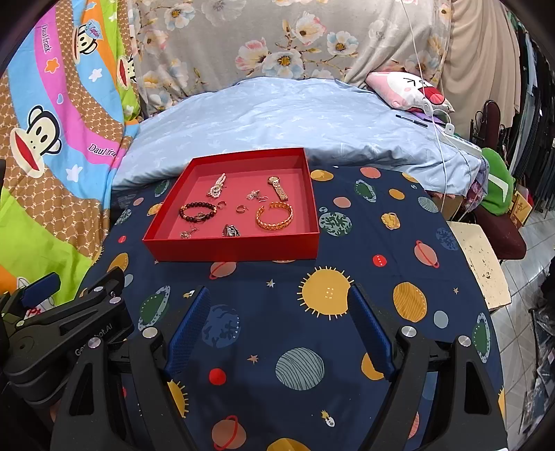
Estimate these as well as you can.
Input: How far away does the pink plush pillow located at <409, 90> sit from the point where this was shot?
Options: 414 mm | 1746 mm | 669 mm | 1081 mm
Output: 669 mm
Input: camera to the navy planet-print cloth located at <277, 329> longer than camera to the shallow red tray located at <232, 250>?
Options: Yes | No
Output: No
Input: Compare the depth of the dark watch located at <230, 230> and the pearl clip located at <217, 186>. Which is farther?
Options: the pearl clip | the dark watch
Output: the pearl clip
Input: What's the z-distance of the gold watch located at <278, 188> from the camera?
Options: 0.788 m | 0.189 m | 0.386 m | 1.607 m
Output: 0.386 m
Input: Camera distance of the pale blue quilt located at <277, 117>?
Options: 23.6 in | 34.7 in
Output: 23.6 in
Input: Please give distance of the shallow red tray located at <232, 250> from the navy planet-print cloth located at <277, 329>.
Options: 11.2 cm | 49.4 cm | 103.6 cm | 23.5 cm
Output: 11.2 cm
